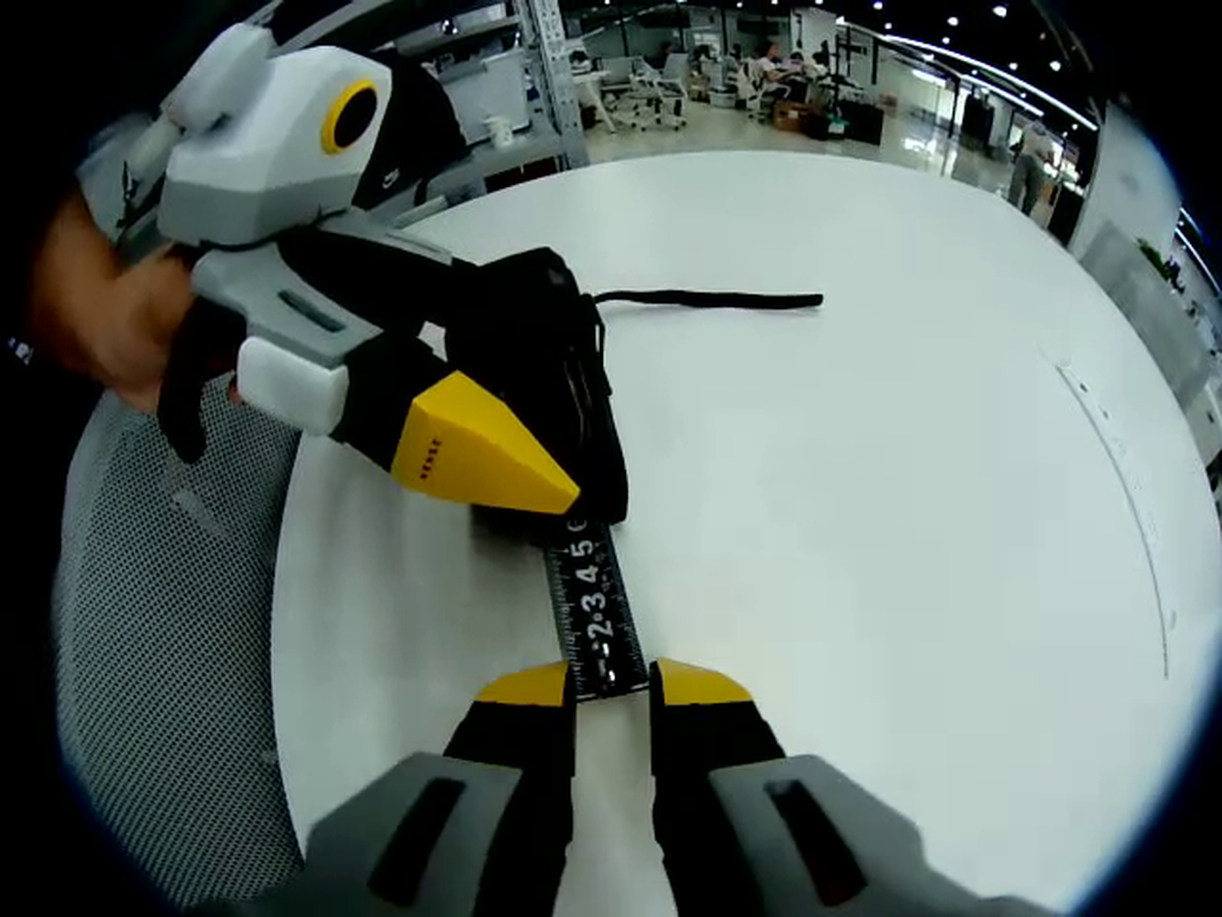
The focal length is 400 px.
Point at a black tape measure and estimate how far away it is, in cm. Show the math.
Position in the image: (600, 644)
Edge pixels: (557, 617), (627, 598)
Apparent span = sqrt((627 - 557)**2 + (617 - 598)**2) = 73 px
Real span ~ 2.3 cm
Depth = focal length * real span / apparent span = 400 * 2.3 / 73 = 12.6 cm
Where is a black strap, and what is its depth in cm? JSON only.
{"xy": [663, 297], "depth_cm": 21.5}
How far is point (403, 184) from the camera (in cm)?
70.0
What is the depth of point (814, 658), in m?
0.122
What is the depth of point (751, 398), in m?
0.181
